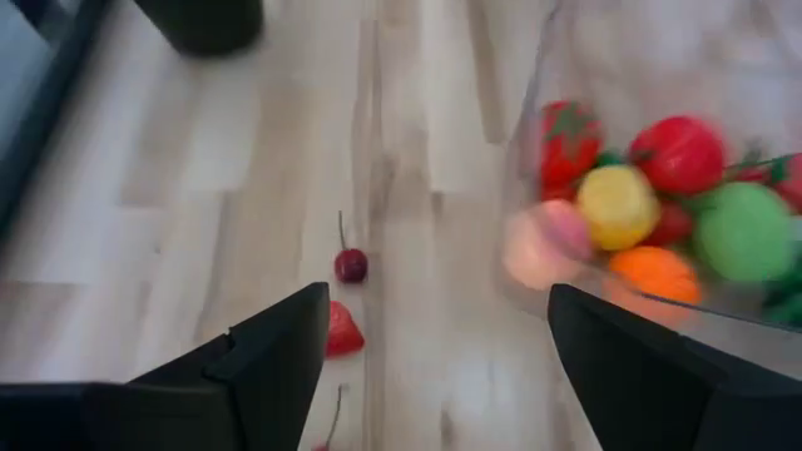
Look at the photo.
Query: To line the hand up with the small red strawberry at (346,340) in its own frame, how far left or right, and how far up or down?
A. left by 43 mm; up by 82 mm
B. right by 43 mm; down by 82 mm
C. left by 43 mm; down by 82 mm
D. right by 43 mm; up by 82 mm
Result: C. left by 43 mm; down by 82 mm
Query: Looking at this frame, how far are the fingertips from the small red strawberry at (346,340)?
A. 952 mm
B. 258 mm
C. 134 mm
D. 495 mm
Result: C. 134 mm
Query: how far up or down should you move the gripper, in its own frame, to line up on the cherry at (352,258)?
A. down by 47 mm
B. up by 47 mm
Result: A. down by 47 mm
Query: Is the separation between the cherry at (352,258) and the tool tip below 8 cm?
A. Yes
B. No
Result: B. No
